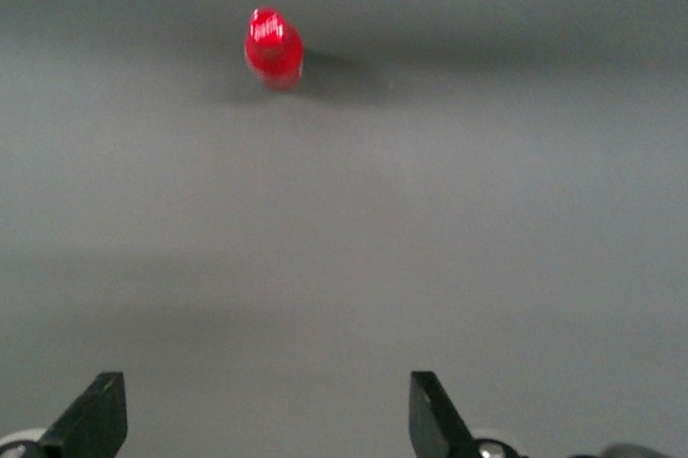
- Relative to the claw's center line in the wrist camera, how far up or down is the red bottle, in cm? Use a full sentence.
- In the wrist camera image, the vertical offset of the red bottle from the gripper's pointing line is 16.4 centimeters up.
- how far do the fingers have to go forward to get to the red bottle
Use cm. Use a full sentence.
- The along-axis distance from the fingertips to the red bottle works out to 28.3 centimeters.
